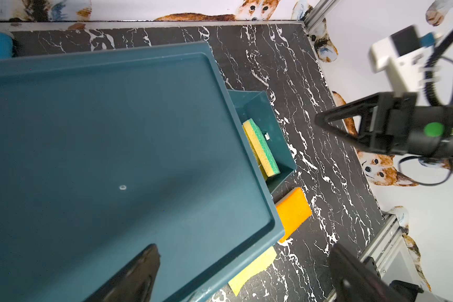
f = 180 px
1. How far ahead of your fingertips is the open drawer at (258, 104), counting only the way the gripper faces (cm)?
34.5 centimeters
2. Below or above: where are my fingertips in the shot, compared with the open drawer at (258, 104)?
below
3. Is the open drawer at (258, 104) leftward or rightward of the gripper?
right
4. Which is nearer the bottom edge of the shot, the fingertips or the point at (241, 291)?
the point at (241, 291)
